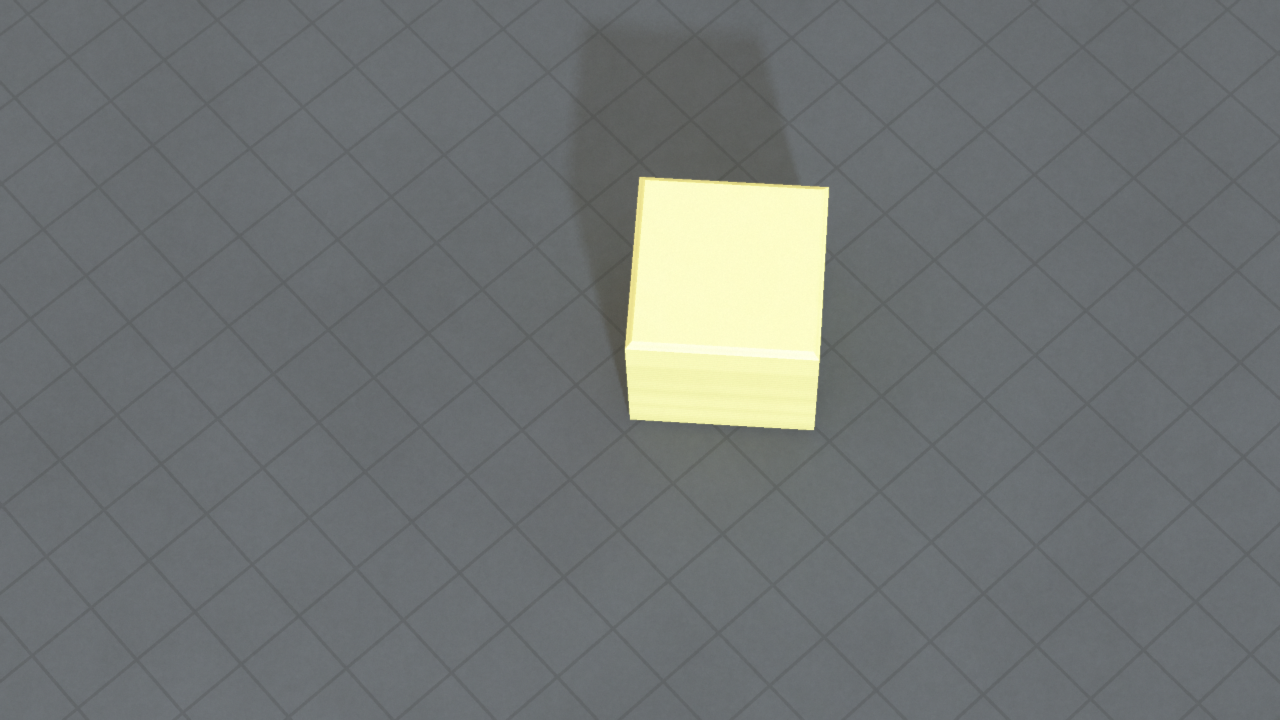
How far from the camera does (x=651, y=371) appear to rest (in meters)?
0.412

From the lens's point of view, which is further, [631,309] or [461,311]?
[461,311]

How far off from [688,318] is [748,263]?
0.039 ft

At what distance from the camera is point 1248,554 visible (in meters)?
0.419

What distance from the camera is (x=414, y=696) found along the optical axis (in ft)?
1.357

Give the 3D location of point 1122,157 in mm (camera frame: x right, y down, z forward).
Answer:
(74, -31, 446)

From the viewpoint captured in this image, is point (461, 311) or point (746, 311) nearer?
point (746, 311)

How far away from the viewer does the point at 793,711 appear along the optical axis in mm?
411

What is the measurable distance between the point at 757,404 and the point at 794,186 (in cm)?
3.2

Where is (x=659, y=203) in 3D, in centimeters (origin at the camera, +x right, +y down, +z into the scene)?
(0.3, -2.2, 41.4)

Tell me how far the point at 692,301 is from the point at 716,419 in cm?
2.6

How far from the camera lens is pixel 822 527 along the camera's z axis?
16.63 inches

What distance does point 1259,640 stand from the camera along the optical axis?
0.414 m

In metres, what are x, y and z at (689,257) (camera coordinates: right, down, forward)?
(0.007, -0.014, 0.410)

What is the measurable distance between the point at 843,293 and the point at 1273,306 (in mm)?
64

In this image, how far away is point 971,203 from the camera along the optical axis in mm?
443

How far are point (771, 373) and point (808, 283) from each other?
0.045 feet

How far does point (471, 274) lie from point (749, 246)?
0.051 m

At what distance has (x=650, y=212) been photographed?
0.413 meters

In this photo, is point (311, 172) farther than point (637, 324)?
Yes

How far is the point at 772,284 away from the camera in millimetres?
408
